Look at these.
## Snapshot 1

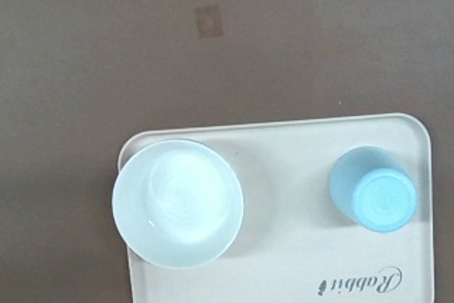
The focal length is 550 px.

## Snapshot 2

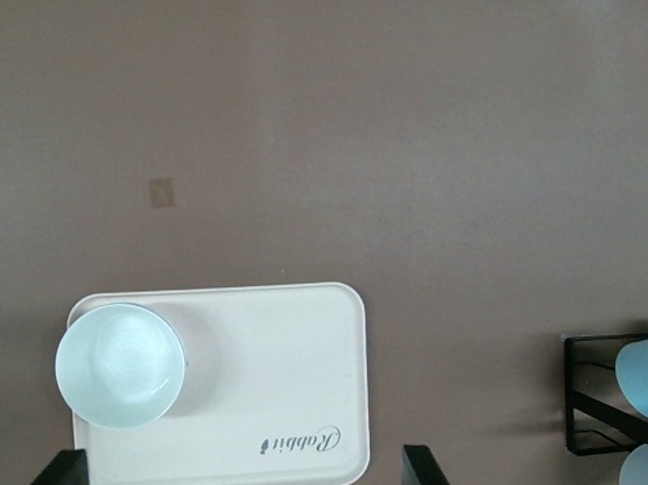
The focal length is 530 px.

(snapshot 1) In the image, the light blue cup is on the right.
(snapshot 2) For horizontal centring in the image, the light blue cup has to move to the right.
